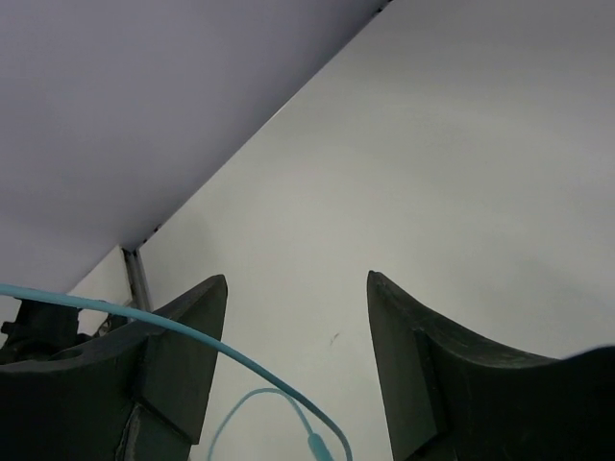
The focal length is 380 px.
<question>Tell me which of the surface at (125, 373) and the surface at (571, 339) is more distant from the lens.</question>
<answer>the surface at (571, 339)</answer>
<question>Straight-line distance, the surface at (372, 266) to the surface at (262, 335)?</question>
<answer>139 mm</answer>
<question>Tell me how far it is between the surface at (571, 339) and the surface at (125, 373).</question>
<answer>283 mm</answer>
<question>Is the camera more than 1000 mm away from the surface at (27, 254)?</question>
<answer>no</answer>
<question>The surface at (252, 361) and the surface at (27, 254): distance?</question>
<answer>542 mm</answer>
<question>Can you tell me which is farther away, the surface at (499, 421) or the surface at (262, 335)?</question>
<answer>the surface at (262, 335)</answer>
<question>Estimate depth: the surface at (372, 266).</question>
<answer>378 mm</answer>
